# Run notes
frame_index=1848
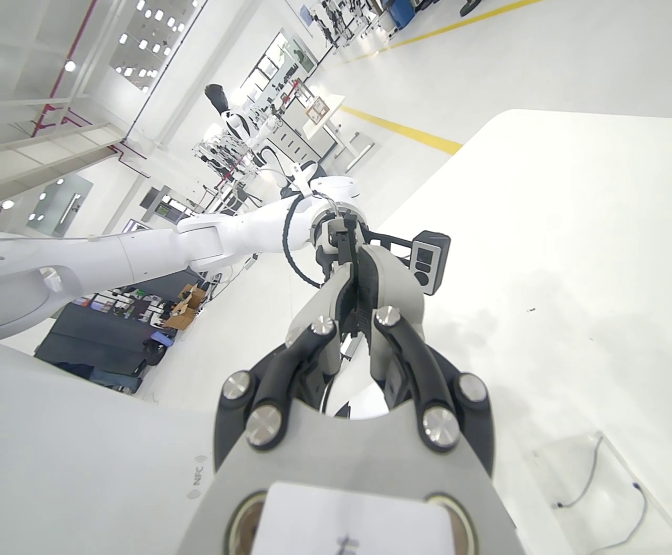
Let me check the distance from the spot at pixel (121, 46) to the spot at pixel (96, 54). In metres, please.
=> 0.52
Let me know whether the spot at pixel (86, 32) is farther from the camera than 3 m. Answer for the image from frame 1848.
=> Yep
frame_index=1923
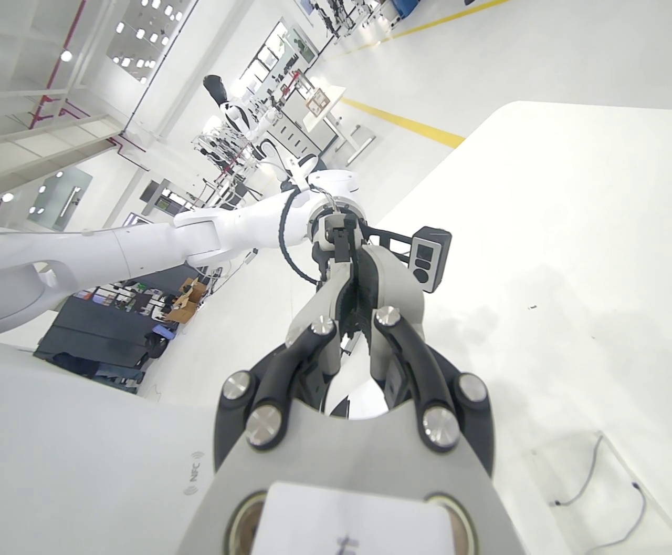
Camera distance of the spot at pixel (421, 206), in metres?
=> 0.67
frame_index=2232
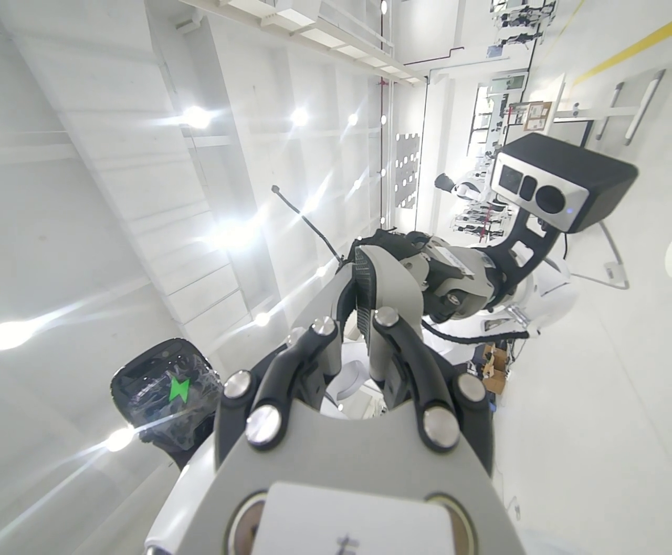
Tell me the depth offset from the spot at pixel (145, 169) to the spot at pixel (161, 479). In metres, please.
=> 0.57
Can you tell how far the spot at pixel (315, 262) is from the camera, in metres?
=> 6.71
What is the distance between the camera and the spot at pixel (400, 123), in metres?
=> 8.47
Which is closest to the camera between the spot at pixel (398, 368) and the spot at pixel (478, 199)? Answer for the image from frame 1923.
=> spot at pixel (398, 368)
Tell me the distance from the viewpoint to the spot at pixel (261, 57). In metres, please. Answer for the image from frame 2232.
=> 4.56
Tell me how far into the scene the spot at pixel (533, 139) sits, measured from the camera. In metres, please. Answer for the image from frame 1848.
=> 0.55
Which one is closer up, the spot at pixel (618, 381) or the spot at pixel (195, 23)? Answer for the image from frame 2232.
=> spot at pixel (618, 381)
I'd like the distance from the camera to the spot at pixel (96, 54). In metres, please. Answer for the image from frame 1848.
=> 4.94
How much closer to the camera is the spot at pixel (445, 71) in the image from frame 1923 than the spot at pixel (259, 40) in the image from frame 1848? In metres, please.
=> 3.41
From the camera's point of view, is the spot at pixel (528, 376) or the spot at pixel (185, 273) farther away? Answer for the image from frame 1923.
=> spot at pixel (185, 273)
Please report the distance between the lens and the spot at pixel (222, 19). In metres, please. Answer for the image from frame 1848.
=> 5.41
